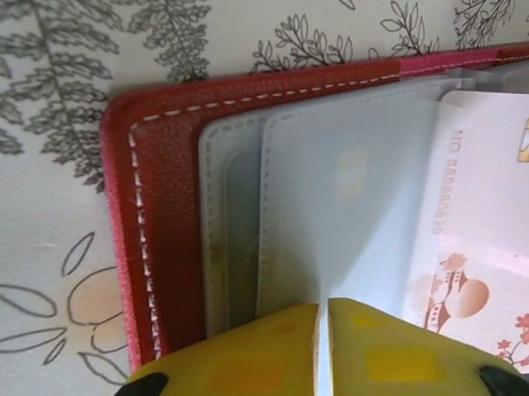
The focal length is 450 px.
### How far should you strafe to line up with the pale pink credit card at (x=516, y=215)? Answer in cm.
5 cm to the right.

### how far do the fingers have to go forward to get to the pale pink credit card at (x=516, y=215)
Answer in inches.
1 in.

